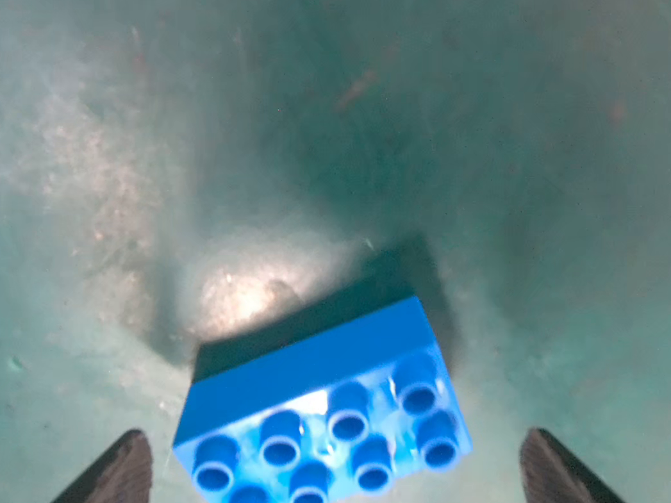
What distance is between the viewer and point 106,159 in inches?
3.56

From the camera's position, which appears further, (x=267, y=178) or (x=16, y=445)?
(x=16, y=445)

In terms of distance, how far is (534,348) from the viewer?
116 mm

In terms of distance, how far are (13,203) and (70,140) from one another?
0.77 inches

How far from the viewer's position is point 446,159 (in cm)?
9.5

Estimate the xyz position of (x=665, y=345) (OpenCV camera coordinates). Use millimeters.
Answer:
(90, 24, 119)

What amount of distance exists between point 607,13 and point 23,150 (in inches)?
4.84

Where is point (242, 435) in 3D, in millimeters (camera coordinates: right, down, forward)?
(-20, 37, 96)

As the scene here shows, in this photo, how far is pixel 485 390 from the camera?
0.121 m

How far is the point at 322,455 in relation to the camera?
0.099 m

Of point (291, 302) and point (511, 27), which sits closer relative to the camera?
point (511, 27)

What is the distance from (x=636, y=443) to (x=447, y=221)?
0.093 m

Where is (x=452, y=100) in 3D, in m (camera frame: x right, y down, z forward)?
(0.025, -0.030, 0.090)

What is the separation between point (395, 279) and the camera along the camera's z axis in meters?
0.106

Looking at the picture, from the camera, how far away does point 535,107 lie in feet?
0.299

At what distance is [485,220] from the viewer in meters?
0.101

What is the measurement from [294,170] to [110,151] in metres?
0.039

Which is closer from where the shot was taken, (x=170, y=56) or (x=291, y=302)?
(x=170, y=56)

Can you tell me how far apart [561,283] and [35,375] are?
13.4 centimetres

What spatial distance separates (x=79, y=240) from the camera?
0.319 feet

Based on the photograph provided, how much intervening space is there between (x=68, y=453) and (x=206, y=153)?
0.090m
